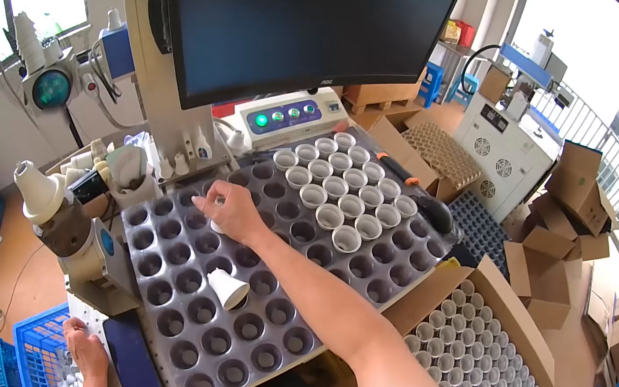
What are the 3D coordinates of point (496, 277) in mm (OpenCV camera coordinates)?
(610, 257, 691)

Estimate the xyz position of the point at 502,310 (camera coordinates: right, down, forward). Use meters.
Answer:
(0.585, 0.332, 0.595)

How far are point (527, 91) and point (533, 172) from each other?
0.519 m

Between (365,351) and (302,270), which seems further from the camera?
(302,270)

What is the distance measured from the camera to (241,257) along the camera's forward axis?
0.430 m

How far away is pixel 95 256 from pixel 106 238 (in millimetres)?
36

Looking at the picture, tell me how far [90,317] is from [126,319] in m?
0.089

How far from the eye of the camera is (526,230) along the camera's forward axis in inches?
78.11

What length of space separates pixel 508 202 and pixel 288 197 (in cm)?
166.9

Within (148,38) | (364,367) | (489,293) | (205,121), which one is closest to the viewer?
(364,367)

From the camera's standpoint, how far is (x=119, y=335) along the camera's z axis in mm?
319

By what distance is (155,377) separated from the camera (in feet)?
0.965

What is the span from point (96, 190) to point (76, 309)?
24.6 cm

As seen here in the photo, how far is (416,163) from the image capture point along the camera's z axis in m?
1.492

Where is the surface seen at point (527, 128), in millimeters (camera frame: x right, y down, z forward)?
(1342, -427, 1219)

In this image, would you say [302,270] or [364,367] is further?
[302,270]

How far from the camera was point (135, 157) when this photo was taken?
465 millimetres

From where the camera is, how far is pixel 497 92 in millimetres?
1270

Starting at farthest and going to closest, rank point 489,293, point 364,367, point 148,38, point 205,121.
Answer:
point 489,293
point 205,121
point 148,38
point 364,367

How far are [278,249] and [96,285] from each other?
0.320m

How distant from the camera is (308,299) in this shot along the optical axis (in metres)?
0.345

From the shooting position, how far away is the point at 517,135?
1257mm

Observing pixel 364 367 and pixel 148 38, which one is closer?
pixel 364 367
